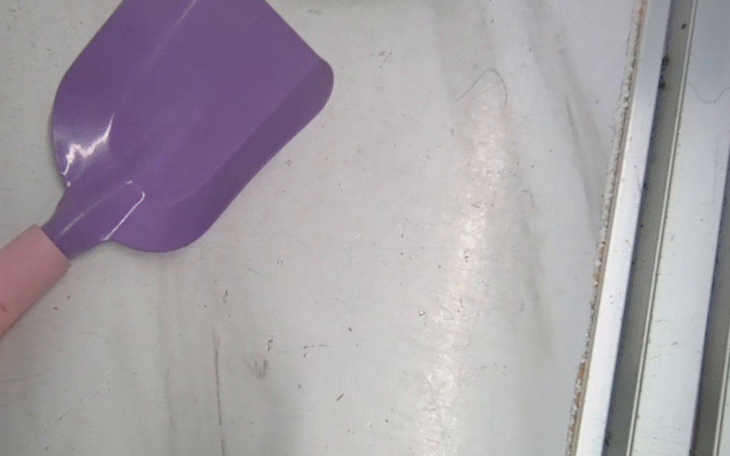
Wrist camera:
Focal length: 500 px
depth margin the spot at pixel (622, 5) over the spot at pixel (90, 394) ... 7.1 centimetres
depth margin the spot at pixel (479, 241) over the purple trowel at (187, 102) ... 2.7 centimetres
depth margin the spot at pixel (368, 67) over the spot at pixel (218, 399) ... 3.3 centimetres
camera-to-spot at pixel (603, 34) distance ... 21.4 centimetres
